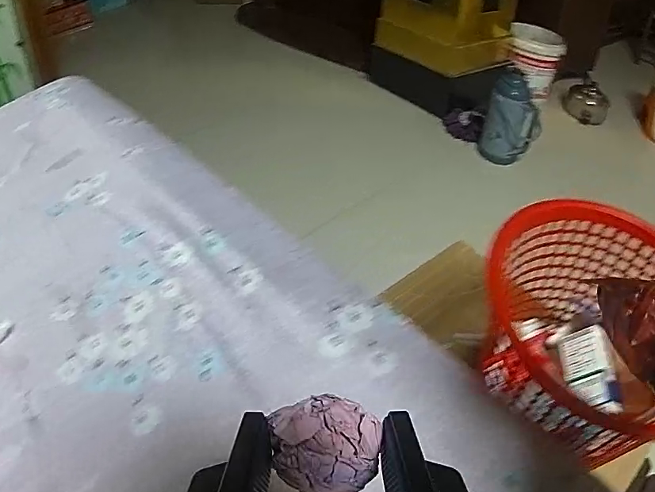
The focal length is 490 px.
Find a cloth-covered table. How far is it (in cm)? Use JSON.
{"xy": [53, 263], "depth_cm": 35.5}
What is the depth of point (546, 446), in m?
0.251
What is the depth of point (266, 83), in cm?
219.8
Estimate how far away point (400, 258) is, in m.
1.435
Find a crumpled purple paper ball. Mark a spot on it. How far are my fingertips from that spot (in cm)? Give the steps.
Where the fingertips would meet: at (326, 427), depth ≈ 13.1 cm
Crumpled purple paper ball: at (327, 446), depth ≈ 10.5 cm
Forward = object depth - fingertip depth = 10.5 - 13.1 = -2.6 cm
Right of the fingertips ≈ 0.0 cm
Down from the fingertips ≈ -0.2 cm
Total distance = √(forward² + right² + down²) = √((-2.6)² + 0.0² + (-0.2)²) = 2.6 cm
